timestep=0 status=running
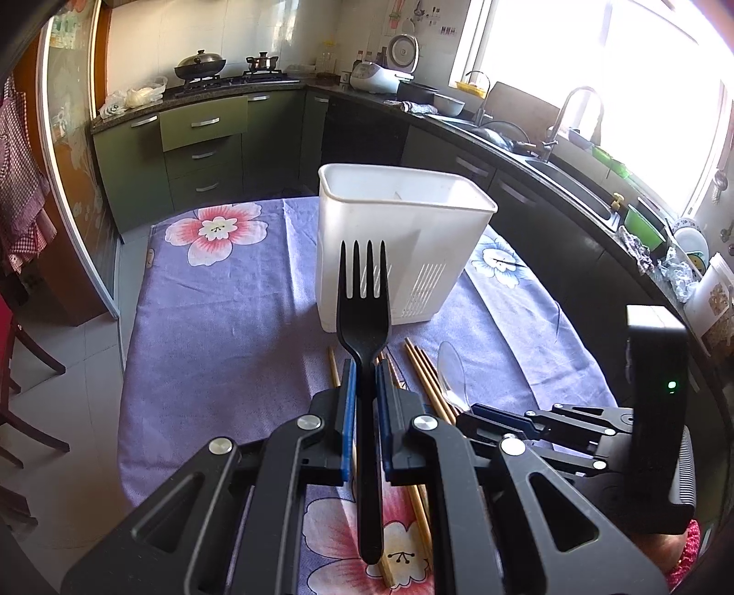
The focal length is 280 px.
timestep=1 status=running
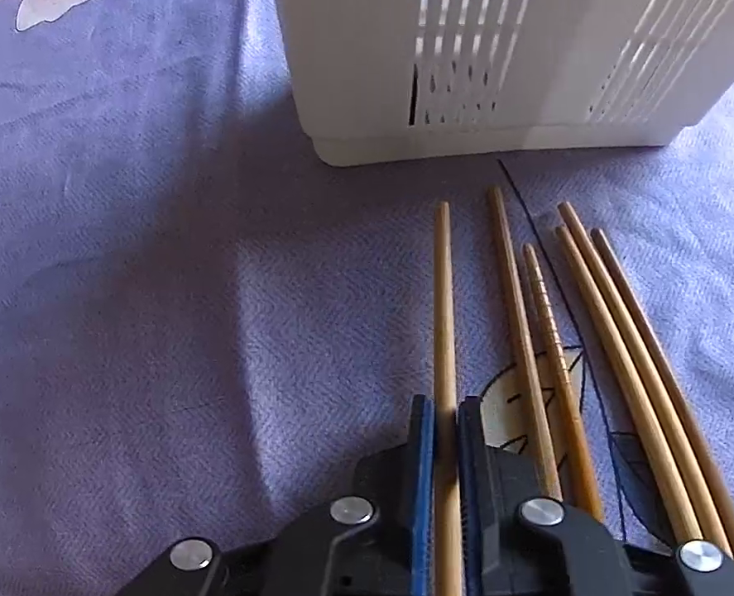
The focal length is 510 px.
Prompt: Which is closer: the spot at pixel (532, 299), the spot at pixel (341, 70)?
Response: spot at pixel (341, 70)

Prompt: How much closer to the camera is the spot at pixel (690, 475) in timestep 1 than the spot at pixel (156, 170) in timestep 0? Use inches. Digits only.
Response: 39

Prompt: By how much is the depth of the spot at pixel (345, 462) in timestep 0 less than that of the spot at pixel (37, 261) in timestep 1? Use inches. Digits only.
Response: 3

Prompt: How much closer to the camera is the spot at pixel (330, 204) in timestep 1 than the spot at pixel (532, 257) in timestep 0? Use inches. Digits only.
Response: 23

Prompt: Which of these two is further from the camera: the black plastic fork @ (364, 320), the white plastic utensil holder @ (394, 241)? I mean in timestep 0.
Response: white plastic utensil holder

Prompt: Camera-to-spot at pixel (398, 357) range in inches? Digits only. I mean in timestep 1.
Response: 5

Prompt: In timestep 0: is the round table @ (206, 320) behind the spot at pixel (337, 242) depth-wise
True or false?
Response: True

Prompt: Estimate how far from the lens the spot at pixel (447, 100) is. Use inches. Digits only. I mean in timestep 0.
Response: 39

